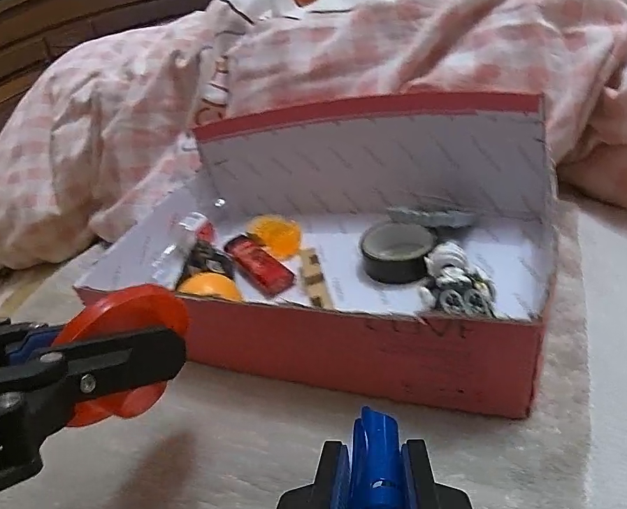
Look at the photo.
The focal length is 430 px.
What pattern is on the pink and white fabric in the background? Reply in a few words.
A checked pattern
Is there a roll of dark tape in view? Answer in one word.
Yes
Depth reading at the open red cardboard box at <447, 363>, in mm? Reply in plain English.
Estimated at 150 mm.
If you measured straight from the open red cardboard box at <447, 363> to the spot at pixel <414, 308> with a ruler, what would you get, in mm? Reply in plain English.
71 mm
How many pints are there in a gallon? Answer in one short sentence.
There are eight pints in a gallon.
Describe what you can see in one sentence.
A black gripper arm on the left holds a round red-orange object near an open cardboard box of small items, with bunched-up fabric behind it and another gripper holding something blue at the bottom.
